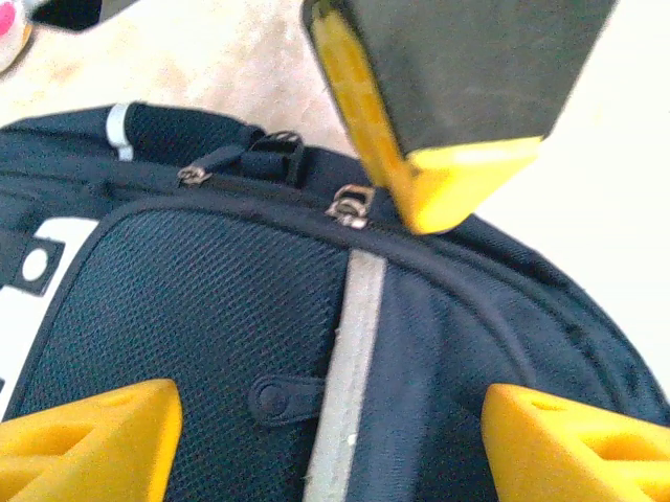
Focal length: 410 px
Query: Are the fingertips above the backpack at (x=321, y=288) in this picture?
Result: No.
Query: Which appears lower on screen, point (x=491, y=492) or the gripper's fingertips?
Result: Point (x=491, y=492) is lower in the 2D image.
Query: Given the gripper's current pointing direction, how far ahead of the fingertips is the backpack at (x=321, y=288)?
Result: 0.035m from the fingertips.
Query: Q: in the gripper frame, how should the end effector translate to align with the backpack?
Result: Correction is 0.003m to the left and 0.010m up.
